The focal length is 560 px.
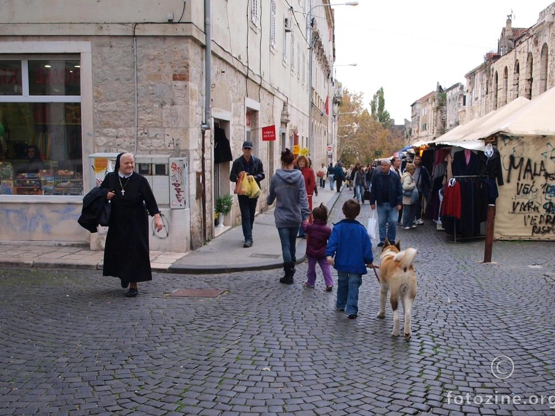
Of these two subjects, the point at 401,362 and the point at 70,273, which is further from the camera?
the point at 70,273

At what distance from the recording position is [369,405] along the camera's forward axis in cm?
403

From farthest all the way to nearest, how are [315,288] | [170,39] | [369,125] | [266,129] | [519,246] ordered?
1. [369,125]
2. [266,129]
3. [519,246]
4. [170,39]
5. [315,288]

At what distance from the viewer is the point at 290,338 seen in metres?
5.52

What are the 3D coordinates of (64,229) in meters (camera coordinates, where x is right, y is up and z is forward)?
(-3.83, -0.38, 10.17)

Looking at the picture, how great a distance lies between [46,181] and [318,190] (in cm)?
2301

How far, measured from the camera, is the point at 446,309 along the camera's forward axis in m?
6.70

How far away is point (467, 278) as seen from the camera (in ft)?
27.7

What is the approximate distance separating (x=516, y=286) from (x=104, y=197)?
5723 millimetres

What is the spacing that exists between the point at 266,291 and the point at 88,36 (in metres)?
5.63

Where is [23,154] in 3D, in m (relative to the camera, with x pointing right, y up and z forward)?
(-4.72, 0.99, 10.49)

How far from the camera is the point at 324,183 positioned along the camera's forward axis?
36.4 m

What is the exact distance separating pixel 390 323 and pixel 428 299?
4.12ft

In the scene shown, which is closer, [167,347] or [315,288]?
[167,347]

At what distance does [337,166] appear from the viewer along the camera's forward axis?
33.8 m

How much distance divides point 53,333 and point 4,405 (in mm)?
1638

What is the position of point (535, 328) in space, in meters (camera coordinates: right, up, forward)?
(2.72, -1.28, 5.95)

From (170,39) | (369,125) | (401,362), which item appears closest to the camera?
(401,362)

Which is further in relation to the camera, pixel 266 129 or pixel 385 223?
pixel 266 129

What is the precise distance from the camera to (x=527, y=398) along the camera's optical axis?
164 inches

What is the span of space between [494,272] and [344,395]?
18.3 feet

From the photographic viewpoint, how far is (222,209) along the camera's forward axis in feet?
41.4

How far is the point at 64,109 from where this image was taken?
1024 cm
